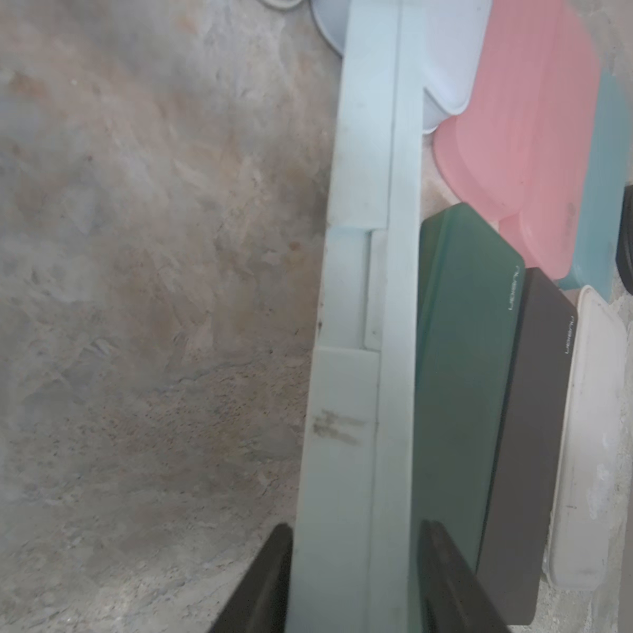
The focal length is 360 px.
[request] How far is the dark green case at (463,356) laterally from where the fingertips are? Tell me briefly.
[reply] Around 0.054 m to the right.
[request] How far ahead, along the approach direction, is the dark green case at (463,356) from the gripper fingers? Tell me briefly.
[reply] The dark green case at (463,356): 0.100 m.
